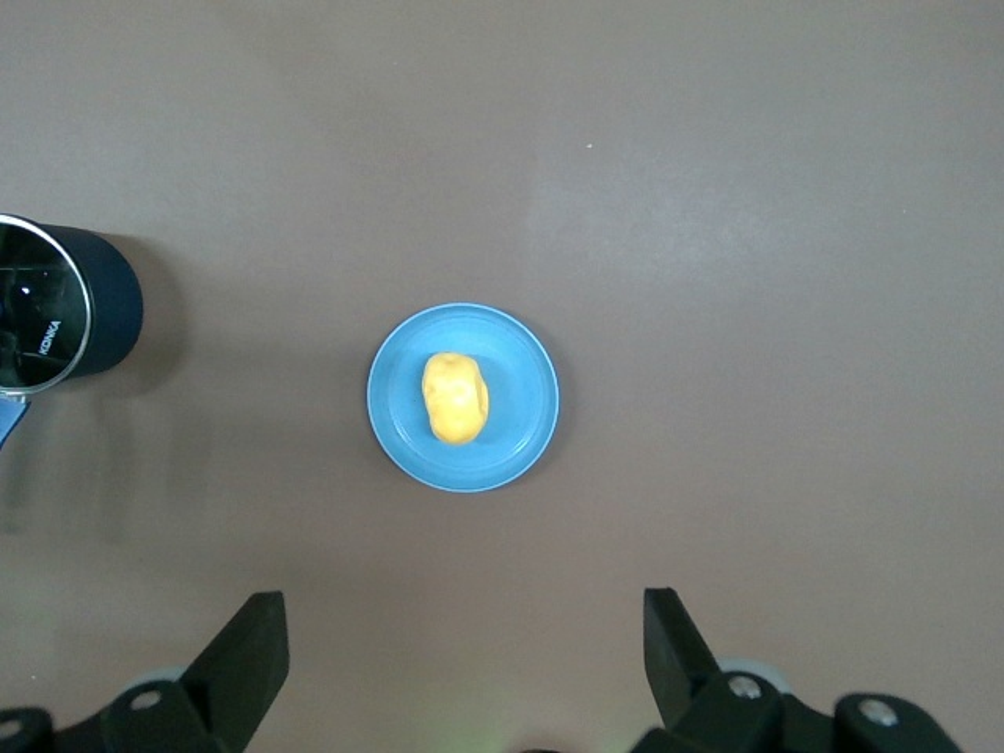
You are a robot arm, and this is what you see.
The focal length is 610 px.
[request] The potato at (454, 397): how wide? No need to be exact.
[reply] 6 cm
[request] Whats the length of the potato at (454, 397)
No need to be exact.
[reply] 9 cm
